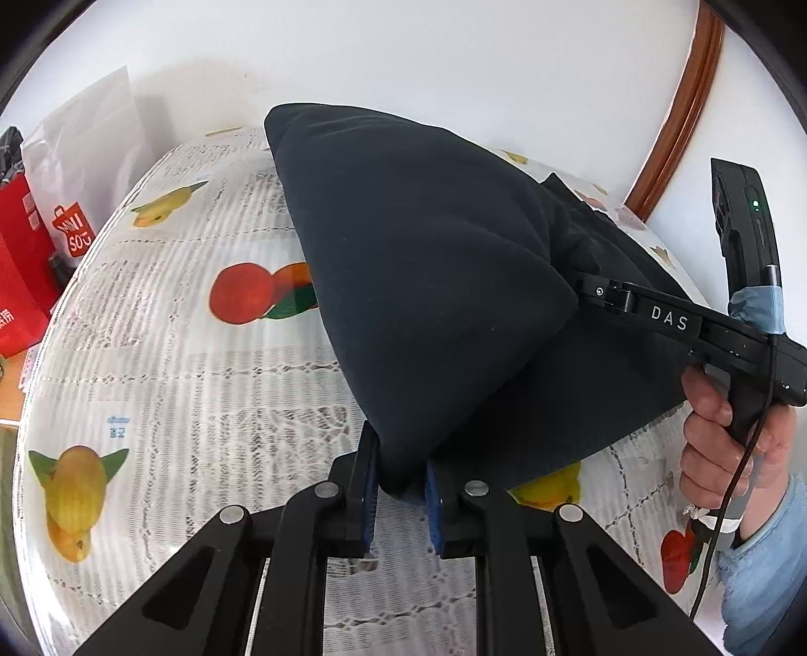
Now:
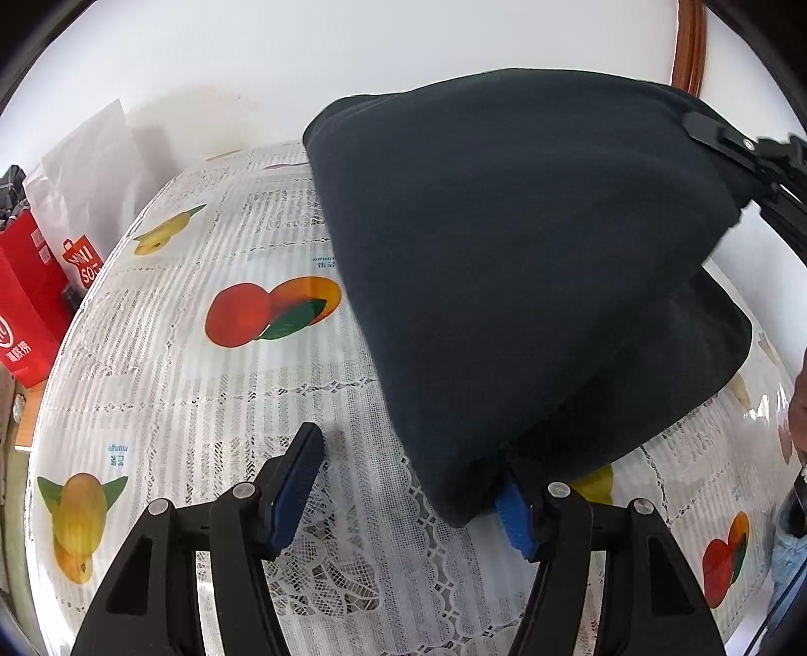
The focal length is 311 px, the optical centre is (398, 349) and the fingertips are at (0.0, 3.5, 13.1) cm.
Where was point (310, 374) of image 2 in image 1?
[314, 353]
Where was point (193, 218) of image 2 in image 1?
[195, 194]
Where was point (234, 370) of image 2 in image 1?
[240, 346]
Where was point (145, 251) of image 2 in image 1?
[144, 223]
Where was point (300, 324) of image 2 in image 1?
[304, 306]
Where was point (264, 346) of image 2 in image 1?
[268, 325]
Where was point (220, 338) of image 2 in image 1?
[225, 315]
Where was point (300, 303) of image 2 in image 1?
[303, 286]
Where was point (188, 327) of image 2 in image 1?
[191, 302]
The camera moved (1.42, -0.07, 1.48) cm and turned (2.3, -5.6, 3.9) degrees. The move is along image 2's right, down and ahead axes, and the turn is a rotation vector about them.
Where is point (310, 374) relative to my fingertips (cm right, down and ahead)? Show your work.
Match in image 1: (314, 353)
Lens distortion: small
Without the rotation = (314, 353) rotated by (-2.3, 5.6, -3.9) degrees = (347, 370)
Parallax in x = 347 - 310 = 37 px
Pixels from centre = 347 - 398 = -51 px
Depth = (focal length × move right - pixels from centre × move ahead) / parallax = (311 × 1.42 - (-51) × 1.48) / 37 = (441.62 - (-75.48)) / 37 = 517.1 / 37 = 14.0 cm
Right of the camera = (x - centre x) × depth / focal length = (310 - 398) × 14.0 / 311 = -4.0 cm
Down from the camera = (y - centre y) × depth / focal length = (374 - 349) × 14.0 / 311 = 1.1 cm
From the fingertips = (right, down, depth) - fingertips = (-4.0, 1.1, 14.0) - (0.0, 3.5, 13.1) = (-4.0, -2.4, 0.9) cm
Is that point where the fingertips would close? no
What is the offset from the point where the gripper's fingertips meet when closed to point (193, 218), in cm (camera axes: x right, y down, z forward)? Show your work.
Match in image 1: (195, 194)
Lens distortion: too large to triangulate
Depth by eye ≈ 21.7 cm
Right of the camera ≈ -18.5 cm
Down from the camera ≈ -11.8 cm
From the fingertips = (right, down, depth) - fingertips = (-18.5, -11.8, 21.7) - (0.0, 3.5, 13.1) = (-18.5, -15.3, 8.6) cm
Is that point where the fingertips would close? no
